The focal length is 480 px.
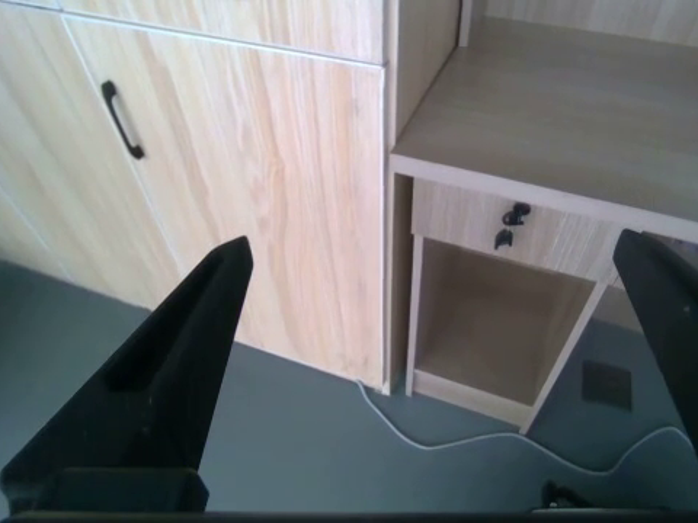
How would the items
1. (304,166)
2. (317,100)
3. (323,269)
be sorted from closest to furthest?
(317,100), (304,166), (323,269)

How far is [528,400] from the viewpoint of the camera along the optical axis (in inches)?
35.12

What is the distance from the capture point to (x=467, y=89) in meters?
0.646

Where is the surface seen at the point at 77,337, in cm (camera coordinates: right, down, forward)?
(-63.1, 18.0, 116.6)

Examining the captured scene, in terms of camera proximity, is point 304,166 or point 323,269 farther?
point 323,269

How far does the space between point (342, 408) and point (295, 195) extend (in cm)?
54.0

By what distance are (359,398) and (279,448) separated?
19.1 cm

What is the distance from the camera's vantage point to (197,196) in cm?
74.6

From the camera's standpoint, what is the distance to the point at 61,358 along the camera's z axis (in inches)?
44.68

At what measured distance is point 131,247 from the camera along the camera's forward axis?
0.943 m

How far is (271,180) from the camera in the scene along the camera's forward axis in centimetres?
66.2

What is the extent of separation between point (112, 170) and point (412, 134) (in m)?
0.490

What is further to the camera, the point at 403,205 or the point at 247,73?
the point at 403,205

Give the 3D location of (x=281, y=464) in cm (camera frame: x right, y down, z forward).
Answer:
(-13.2, 40.5, 95.3)

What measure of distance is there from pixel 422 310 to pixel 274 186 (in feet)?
1.116

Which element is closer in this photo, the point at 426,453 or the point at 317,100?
the point at 317,100

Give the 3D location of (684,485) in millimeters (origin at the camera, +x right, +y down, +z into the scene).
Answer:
(651, 436, 865)

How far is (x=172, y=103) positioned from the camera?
631 millimetres

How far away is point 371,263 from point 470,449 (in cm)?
49.5

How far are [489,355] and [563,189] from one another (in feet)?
1.739

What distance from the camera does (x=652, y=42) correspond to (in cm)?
71.1

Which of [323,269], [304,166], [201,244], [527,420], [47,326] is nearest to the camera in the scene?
[304,166]

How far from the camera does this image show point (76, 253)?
1.055m
